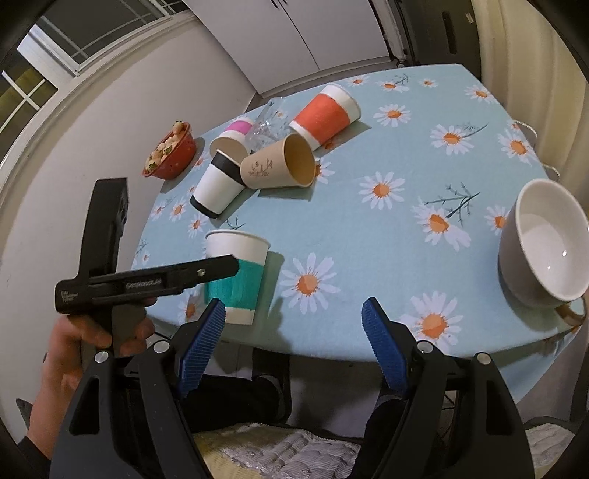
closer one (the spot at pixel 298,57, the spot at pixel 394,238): the spot at pixel 394,238
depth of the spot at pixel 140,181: 72.2 cm
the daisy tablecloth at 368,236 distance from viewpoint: 22.4 cm
